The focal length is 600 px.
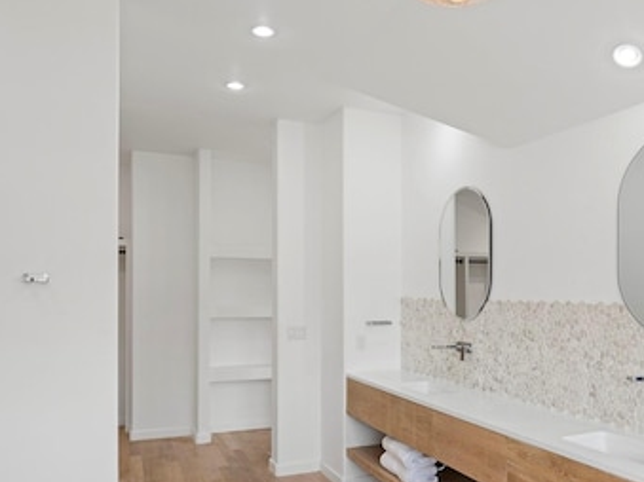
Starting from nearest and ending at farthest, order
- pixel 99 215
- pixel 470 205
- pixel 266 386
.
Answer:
pixel 99 215 < pixel 470 205 < pixel 266 386

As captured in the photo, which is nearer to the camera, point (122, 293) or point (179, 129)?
point (179, 129)

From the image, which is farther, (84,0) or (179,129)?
(179,129)

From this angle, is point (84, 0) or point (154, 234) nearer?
point (84, 0)

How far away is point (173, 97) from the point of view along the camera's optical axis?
421cm

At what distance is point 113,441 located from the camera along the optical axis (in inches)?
107

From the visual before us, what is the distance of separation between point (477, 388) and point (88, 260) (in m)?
2.30

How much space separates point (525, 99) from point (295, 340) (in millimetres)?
2601

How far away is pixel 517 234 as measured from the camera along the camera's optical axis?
10.9 ft

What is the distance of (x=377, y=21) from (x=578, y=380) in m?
1.91

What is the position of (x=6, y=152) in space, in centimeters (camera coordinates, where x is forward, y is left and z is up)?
(267, 134, 37)

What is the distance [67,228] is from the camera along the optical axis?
2.72 m

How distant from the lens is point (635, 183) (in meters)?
2.57

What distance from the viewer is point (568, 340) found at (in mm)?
2865

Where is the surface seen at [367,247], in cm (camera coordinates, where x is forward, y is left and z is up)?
(436, -34, -6)

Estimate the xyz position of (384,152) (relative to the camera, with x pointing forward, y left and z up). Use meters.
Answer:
(4.48, -0.48, 0.65)

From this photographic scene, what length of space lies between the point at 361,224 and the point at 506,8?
219 centimetres

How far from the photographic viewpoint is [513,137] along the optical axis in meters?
3.27

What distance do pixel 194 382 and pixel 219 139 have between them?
2.30m

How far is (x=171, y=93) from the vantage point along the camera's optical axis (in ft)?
13.6

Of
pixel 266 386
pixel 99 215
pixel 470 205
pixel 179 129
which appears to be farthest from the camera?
pixel 266 386

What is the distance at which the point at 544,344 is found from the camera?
9.95ft

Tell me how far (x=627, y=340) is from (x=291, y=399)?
107 inches
